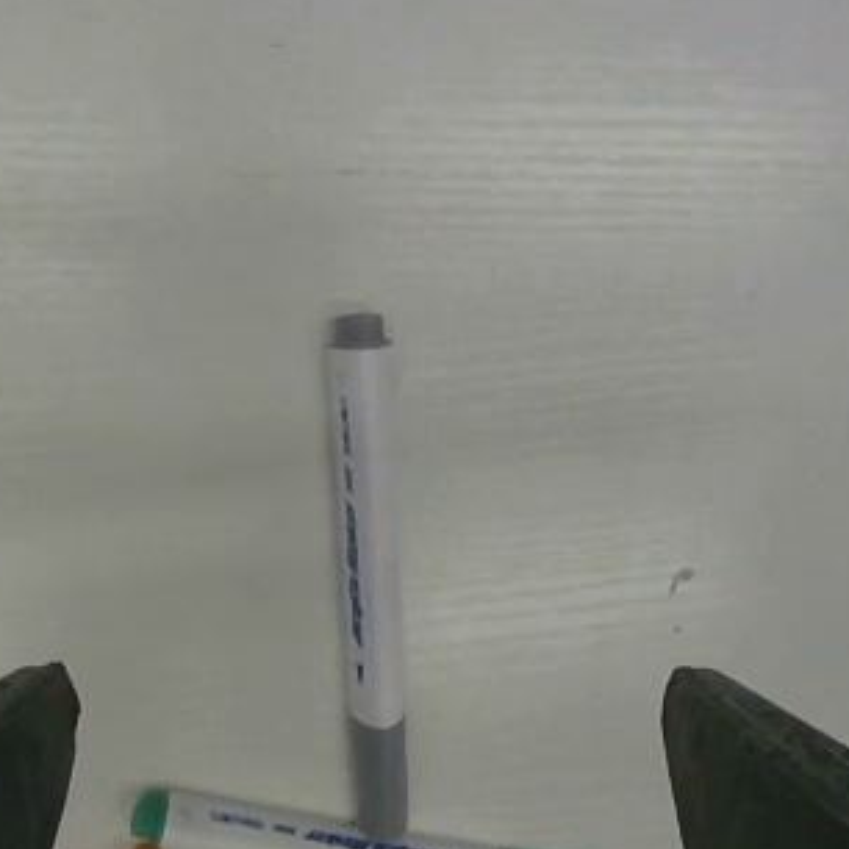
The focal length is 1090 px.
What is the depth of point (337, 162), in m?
0.221
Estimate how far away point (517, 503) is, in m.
0.249
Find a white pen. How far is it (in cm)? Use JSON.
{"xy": [362, 359], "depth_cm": 23.3}
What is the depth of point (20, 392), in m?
0.222
